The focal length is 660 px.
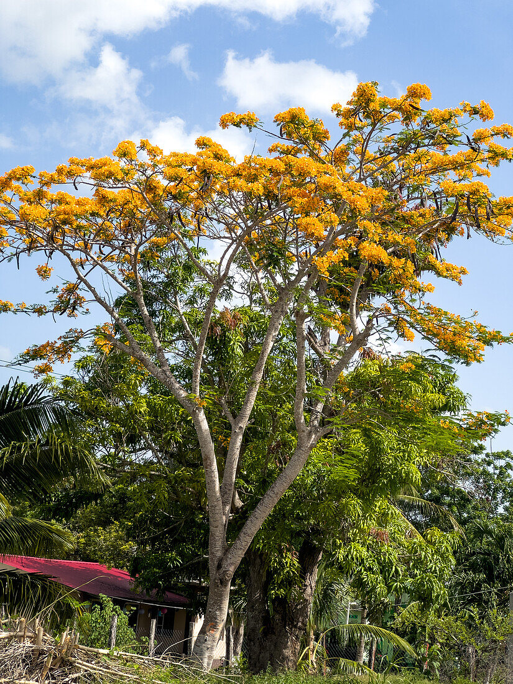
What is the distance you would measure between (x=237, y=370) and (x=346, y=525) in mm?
3235

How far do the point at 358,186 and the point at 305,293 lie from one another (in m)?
1.64

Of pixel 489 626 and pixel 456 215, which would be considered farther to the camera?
pixel 489 626

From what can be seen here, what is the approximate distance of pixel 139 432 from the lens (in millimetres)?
11820

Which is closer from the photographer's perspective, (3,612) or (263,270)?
(3,612)

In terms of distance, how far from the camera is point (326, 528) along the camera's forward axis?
10898 millimetres

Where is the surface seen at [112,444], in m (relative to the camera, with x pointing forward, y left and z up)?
(11.98, 2.61, -1.87)

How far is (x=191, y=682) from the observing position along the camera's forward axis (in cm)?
682

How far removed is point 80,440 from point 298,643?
207 inches

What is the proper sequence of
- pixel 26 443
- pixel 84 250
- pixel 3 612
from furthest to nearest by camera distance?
pixel 84 250 → pixel 26 443 → pixel 3 612

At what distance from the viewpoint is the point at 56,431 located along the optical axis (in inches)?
357

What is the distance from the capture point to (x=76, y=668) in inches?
207

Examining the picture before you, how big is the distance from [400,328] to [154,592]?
1261 centimetres

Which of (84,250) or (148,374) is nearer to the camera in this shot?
(84,250)

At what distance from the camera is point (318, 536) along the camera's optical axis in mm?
11406

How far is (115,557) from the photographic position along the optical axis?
2006 cm

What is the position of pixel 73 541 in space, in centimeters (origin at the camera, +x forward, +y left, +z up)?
(842, 234, -256)

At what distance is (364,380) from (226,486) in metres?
2.82

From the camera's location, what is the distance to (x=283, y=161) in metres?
9.18

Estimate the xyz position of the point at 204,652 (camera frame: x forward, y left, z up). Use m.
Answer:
(9.16, 0.73, -4.32)

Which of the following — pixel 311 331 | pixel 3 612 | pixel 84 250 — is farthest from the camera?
pixel 311 331

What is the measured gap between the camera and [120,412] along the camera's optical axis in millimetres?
11570

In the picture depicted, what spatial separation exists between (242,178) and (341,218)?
152cm
